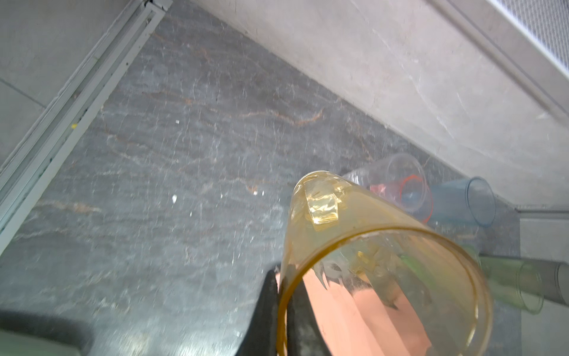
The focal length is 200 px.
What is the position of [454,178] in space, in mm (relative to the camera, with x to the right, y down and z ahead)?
(486, 24, 568)

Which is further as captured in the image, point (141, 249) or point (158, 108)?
point (158, 108)

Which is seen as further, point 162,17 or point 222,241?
point 162,17

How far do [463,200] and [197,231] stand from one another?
0.461 metres

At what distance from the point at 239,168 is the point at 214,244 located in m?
0.125

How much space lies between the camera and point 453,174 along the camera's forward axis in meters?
0.569

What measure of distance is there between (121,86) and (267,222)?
0.316m

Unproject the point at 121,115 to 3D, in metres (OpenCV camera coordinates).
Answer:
(-0.254, -0.078, 0.309)

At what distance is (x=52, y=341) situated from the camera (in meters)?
0.245

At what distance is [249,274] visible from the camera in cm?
33.4

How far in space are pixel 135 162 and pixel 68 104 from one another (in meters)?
0.145

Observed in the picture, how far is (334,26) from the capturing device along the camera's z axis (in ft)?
1.164

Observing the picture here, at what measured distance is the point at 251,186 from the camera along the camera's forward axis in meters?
0.360

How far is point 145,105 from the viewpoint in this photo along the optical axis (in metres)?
0.322

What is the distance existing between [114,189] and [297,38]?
1.321 ft

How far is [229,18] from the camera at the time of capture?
0.409 metres

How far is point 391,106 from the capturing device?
1.536 ft

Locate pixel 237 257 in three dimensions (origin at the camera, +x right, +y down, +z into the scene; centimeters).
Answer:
(-7.8, 13.8, 33.2)

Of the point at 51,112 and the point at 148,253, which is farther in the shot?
the point at 51,112

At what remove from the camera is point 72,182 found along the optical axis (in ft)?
0.904

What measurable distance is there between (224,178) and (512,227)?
0.902 metres
